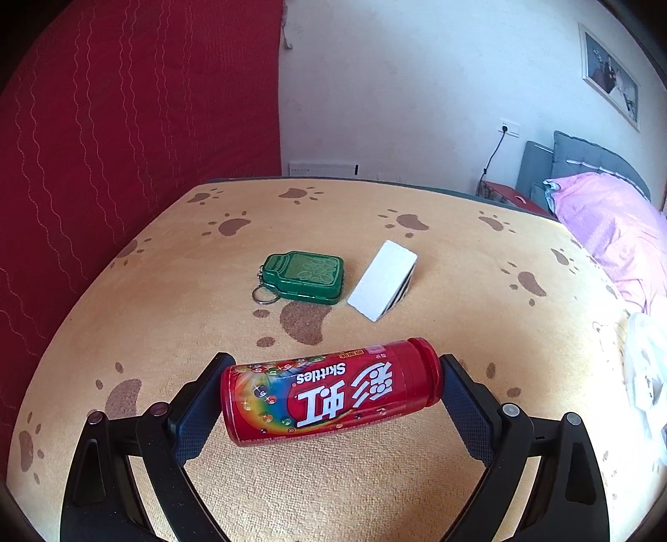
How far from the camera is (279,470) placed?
0.107m

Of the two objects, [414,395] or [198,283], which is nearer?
[414,395]

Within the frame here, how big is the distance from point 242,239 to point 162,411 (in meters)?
0.227

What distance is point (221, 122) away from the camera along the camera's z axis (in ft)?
1.813

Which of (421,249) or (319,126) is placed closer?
(421,249)

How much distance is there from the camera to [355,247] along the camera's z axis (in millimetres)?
258

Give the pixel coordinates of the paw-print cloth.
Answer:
[167,317]

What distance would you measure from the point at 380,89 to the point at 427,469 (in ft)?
4.977

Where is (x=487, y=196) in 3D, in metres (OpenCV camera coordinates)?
(0.872, -0.495, 1.223)

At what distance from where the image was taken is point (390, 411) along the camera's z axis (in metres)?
0.093

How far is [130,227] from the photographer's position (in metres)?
0.290

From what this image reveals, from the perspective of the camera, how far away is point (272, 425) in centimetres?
7.9

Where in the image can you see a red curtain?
(125, 125)

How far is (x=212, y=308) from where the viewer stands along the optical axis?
7.50 inches

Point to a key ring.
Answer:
[307, 275]

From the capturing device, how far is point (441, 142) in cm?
123.2

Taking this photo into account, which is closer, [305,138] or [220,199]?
[220,199]

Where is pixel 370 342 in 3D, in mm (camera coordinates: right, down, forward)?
(25, 40, 173)

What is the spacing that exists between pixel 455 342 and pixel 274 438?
0.145 m

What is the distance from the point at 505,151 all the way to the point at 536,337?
1622mm

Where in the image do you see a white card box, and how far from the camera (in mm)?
(382, 279), 190 mm
